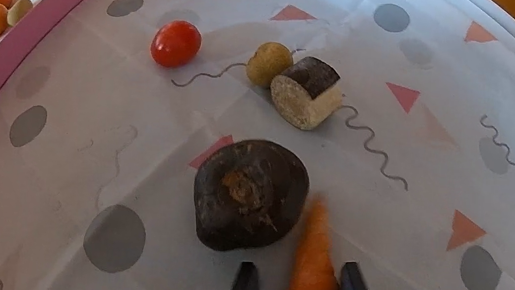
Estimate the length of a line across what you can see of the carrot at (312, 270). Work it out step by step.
Actual span ≈ 1.8 cm
Opposite edges: (290, 272), (334, 269)
Span in the image = √((334 - 290)² + (272 - 269)²) = 44 px
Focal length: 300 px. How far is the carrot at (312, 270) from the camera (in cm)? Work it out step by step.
Distance from the camera = focal length × actual span / span in the image = 300 × 1.8 / 44 = 12.3 cm
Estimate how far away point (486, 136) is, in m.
0.186
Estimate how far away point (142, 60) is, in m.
0.159
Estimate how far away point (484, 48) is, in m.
0.193
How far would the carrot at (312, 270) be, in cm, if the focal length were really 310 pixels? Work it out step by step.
Distance from the camera = focal length × actual span / span in the image = 310 × 1.8 / 44 = 12.7 cm
